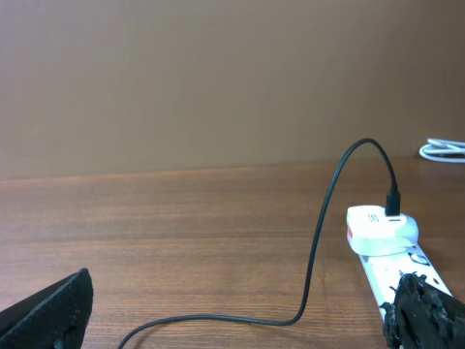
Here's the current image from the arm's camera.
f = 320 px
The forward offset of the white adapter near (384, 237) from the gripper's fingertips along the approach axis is 0.198 metres.
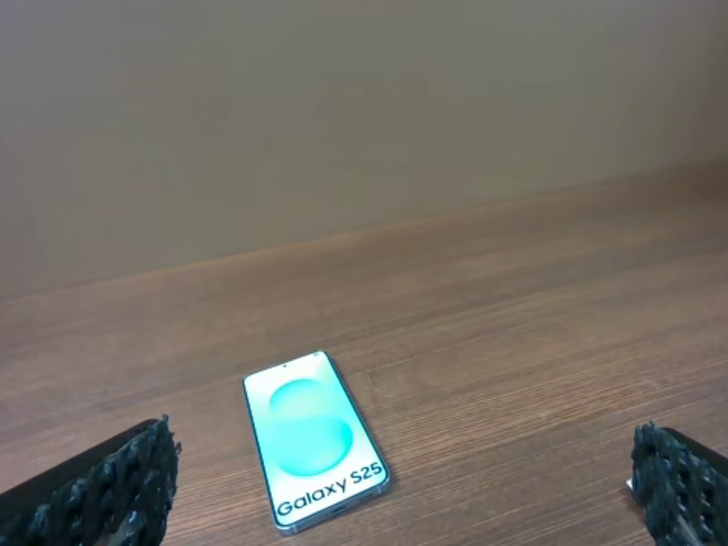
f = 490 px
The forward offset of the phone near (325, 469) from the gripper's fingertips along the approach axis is 0.145 metres.
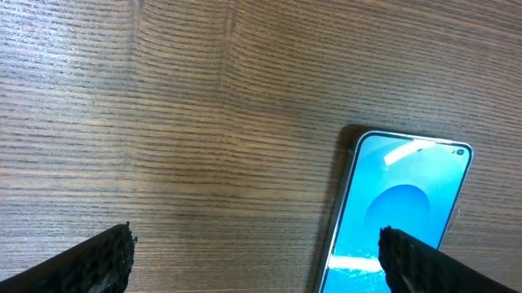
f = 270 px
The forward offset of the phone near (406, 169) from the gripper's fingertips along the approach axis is 0.048 metres.
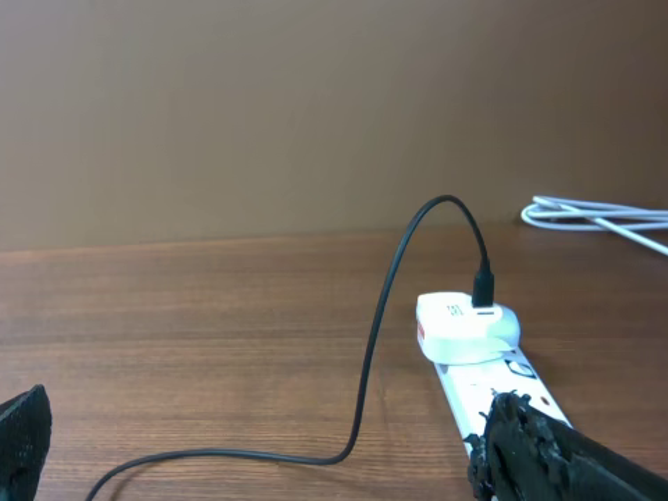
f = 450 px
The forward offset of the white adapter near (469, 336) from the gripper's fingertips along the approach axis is 0.198 metres.
